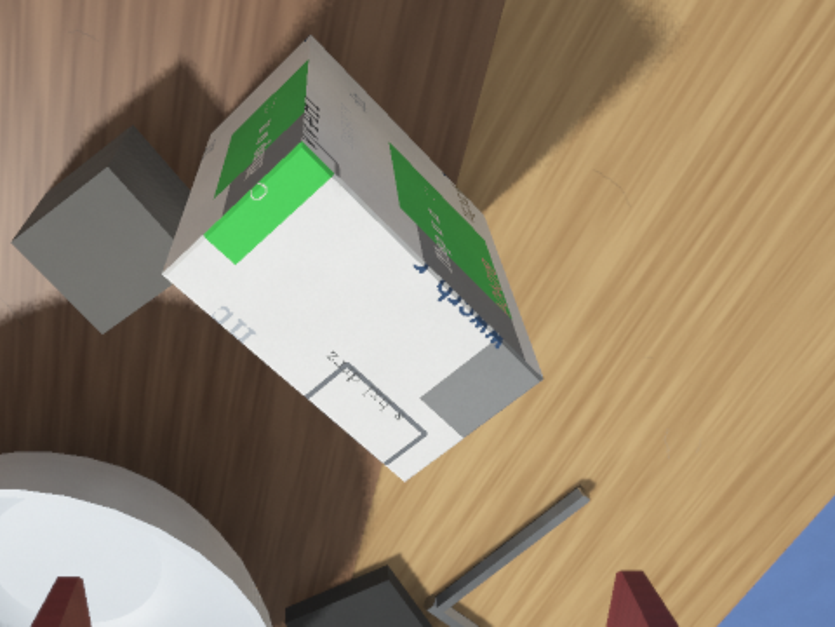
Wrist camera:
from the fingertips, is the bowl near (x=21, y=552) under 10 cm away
Nope
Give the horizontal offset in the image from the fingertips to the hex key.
6 cm to the right
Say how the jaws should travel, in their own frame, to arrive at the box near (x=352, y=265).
0 cm to the right, then 2 cm up, then 8 cm forward
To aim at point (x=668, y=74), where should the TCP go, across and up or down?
10 cm to the right, then 3 cm up
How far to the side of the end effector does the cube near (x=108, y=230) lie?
6 cm to the left
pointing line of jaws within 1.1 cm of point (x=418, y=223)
Nope
